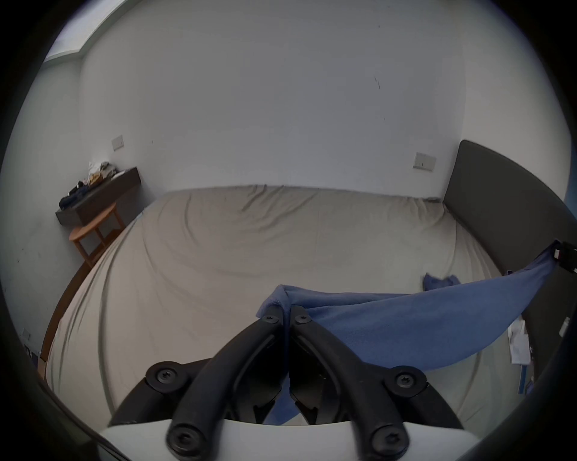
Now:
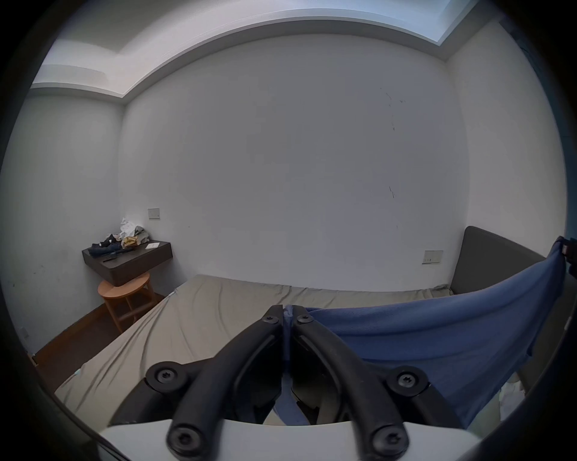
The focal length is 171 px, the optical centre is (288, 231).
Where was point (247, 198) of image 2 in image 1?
[212, 93]
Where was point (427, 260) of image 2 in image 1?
[419, 164]
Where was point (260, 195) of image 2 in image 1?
[226, 87]
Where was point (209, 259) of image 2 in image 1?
[176, 172]
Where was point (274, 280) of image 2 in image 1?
[247, 181]
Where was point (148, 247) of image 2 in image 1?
[114, 177]
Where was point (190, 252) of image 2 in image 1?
[157, 170]
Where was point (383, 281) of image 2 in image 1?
[370, 181]
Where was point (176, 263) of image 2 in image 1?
[144, 186]
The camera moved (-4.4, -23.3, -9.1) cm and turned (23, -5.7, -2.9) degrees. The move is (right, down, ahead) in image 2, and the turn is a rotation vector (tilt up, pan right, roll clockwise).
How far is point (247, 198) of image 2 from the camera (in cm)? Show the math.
Match in image 1: (212, 93)
Lens distortion: too large to triangulate
Depth by eye ~ 102.6 cm
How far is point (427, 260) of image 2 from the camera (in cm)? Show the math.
Match in image 1: (419, 164)
Lens distortion: too large to triangulate
Depth by eye ~ 89.7 cm
